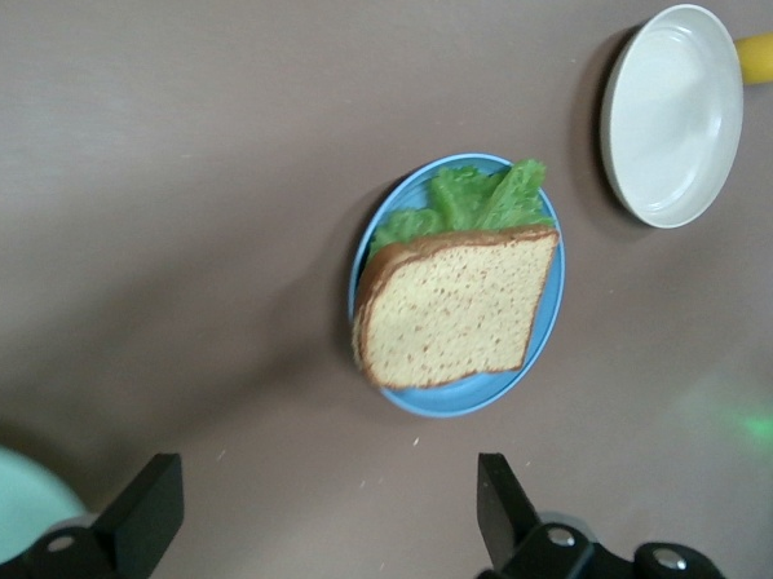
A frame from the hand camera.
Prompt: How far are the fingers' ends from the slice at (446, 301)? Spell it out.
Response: Seven inches

